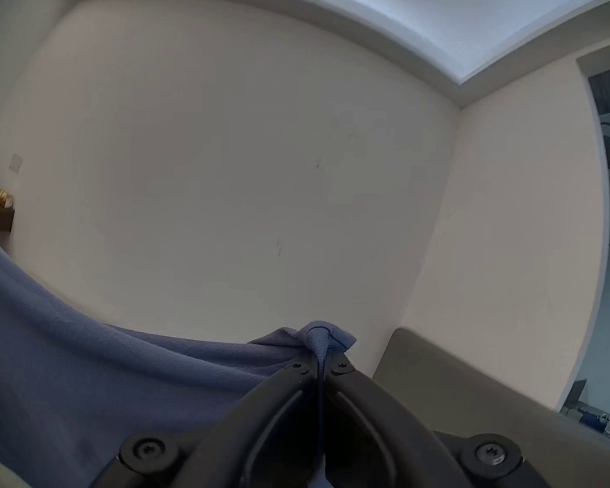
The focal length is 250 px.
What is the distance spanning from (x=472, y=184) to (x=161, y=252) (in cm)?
141.9

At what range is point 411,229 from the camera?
1.102 m

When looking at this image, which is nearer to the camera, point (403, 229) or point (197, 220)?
point (197, 220)

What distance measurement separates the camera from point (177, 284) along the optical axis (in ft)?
3.065

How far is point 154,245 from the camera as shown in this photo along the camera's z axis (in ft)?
3.001

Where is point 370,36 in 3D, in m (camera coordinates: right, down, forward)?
(0.324, -1.122, 0.976)

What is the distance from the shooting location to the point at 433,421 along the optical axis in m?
0.596

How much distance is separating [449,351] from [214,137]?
4.209ft

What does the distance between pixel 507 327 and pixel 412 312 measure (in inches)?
19.85

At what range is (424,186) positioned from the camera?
1.114m

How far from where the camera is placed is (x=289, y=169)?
1.004 metres

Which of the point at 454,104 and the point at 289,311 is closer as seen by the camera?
the point at 289,311

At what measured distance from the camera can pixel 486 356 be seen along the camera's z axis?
0.592 metres

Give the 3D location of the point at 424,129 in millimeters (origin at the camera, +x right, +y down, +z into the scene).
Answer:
(628, -621, 1115)

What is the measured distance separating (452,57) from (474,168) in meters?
0.805

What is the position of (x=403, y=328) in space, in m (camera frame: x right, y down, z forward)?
(0.457, 0.395, 1.034)

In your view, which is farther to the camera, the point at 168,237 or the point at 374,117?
the point at 374,117

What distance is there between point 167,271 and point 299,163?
72.1 centimetres

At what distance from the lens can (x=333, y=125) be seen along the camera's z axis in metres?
1.033

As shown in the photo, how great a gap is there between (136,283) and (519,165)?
65.90 inches

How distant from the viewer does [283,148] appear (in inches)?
39.33
